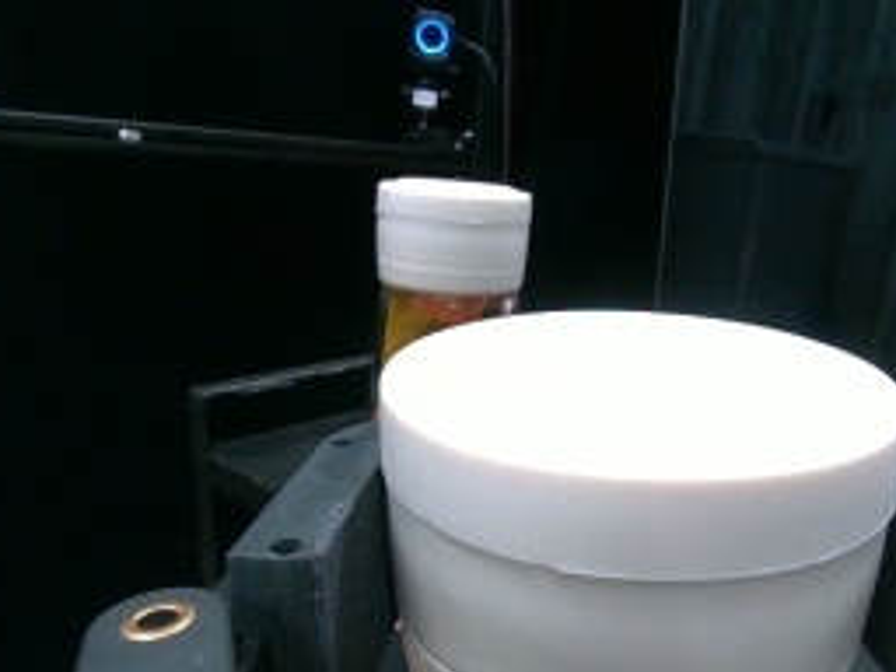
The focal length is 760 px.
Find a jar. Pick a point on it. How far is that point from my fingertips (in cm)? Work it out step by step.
Where the fingertips would meet: pixel (612, 478), depth ≈ 11.2 cm
Jar: pixel (635, 540), depth ≈ 6.2 cm
Forward = object depth - fingertip depth = 6.2 - 11.2 = -5.0 cm
Right of the fingertips ≈ -0.2 cm
Down from the fingertips ≈ 0.1 cm
Total distance = √(forward² + right² + down²) = √((-5.0)² + (-0.2)² + 0.1²) = 5.0 cm
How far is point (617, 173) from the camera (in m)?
1.334
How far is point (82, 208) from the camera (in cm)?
100.3
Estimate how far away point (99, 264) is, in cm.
104.0
